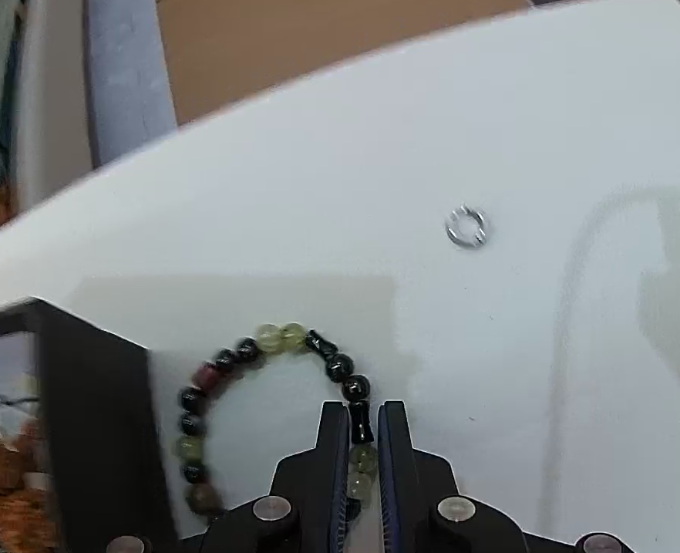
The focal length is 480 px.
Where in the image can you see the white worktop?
[587,159]

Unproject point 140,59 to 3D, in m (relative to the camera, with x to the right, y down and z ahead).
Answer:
(-0.370, -0.402, 0.758)

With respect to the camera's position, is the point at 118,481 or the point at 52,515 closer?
the point at 52,515

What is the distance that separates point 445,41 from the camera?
16.9 cm

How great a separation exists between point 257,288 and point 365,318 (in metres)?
0.034

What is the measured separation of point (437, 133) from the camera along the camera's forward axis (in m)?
0.156

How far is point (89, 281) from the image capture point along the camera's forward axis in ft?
0.483

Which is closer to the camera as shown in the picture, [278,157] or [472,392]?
[472,392]

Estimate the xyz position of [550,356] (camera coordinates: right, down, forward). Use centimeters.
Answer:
(6.3, 2.4, 13.1)

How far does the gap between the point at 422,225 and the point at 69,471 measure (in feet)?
0.387

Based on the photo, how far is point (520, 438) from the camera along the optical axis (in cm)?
12.4

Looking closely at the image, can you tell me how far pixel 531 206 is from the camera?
0.146 meters

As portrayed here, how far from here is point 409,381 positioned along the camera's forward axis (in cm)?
13.2

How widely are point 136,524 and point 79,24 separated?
844mm

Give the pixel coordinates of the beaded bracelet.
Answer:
(233, 367)

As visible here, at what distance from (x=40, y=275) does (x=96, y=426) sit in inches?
3.28

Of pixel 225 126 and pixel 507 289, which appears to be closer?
pixel 507 289

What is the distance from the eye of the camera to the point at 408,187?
0.150 m

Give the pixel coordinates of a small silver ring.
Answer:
[466, 226]

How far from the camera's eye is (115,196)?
157mm

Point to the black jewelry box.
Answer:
(102,413)
